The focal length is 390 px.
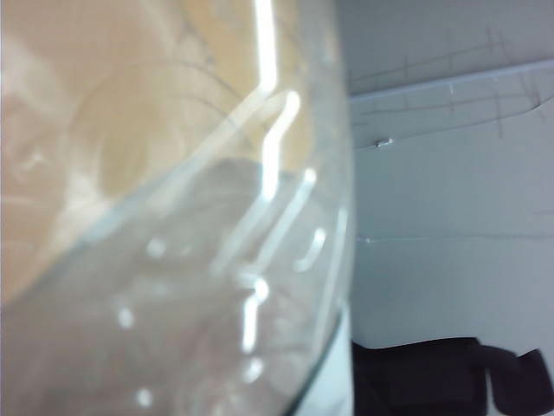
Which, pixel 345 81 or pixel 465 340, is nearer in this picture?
pixel 465 340

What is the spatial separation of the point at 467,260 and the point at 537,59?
2.569 ft

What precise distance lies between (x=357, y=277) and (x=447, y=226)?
0.433 meters

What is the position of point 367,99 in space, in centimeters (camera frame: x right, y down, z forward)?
(35.7, -44.9, 164.9)

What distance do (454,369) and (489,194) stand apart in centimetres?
71.0

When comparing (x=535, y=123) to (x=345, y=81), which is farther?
(x=345, y=81)

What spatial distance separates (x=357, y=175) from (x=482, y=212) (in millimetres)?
505

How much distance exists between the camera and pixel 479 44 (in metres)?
1.478

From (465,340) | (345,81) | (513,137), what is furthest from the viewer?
(345,81)

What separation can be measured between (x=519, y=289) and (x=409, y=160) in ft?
2.131

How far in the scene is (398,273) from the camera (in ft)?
5.476

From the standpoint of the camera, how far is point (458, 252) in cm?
158.8

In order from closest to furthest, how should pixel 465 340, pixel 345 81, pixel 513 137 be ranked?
pixel 465 340 → pixel 513 137 → pixel 345 81

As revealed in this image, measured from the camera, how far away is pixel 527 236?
1502 mm

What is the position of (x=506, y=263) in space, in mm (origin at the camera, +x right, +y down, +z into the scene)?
(872, 218, 1536)

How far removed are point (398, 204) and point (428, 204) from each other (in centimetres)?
11.8

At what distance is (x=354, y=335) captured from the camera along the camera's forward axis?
1747 mm

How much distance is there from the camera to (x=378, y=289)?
5.582 feet

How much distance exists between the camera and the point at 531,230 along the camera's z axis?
149.5 cm

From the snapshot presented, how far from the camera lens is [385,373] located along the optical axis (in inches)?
50.71

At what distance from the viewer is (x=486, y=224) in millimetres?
1543

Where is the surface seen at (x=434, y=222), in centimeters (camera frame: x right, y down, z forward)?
(62.2, 6.3, 160.6)
